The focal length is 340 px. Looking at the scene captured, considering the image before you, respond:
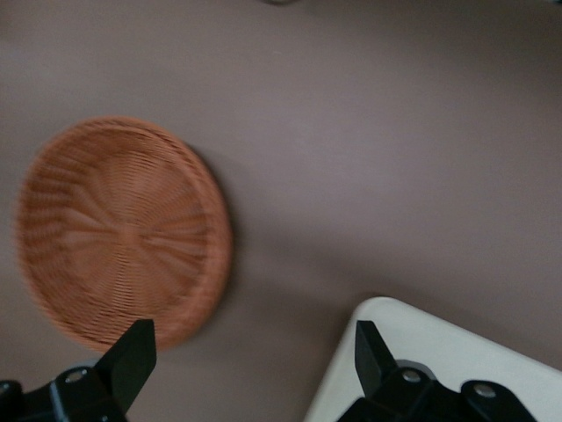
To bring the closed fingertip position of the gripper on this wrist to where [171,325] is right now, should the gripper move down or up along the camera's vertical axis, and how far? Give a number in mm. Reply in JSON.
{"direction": "down", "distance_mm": 80}

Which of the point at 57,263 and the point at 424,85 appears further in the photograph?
the point at 57,263

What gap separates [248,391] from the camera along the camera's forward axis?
447 mm

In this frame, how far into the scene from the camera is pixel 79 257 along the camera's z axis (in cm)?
46.5

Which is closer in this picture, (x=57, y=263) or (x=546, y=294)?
(x=546, y=294)

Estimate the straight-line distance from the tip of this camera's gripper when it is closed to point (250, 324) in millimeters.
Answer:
294

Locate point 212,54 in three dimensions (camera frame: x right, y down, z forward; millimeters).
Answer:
(-90, -206, 434)

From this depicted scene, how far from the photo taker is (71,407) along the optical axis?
9.1cm

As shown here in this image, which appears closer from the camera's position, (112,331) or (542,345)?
(542,345)

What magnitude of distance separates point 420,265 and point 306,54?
0.950ft

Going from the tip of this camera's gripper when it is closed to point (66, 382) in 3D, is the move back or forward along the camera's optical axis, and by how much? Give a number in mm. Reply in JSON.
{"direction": "back", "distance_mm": 63}

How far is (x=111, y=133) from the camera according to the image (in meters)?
0.41

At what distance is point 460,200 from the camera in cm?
39.2

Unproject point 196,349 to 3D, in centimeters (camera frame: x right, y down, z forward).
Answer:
(-11.7, 18.0, 45.7)

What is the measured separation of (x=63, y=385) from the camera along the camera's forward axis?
0.329ft

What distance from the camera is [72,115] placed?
47.3 centimetres

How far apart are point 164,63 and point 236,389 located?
0.44 m

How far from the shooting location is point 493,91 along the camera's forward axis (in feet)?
1.25

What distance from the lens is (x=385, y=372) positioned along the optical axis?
11.3cm

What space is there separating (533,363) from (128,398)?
1.464 ft

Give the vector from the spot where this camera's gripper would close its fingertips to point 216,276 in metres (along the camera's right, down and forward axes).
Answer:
(-0.064, 0.017, 0.223)

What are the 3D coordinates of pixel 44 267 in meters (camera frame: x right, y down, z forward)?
(-0.320, 0.070, 0.453)

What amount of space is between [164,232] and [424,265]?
0.33m

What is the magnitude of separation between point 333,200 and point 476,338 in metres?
0.23

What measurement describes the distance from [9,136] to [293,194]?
16.76 inches
